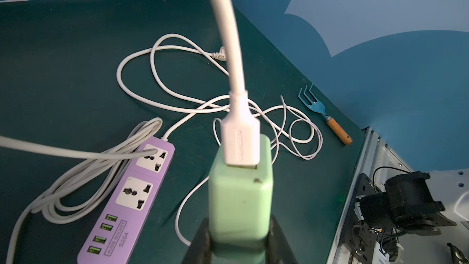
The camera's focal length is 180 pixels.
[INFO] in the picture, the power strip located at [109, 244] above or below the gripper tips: Below.
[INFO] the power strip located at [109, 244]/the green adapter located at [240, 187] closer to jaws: The green adapter.
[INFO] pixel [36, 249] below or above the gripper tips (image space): Below.
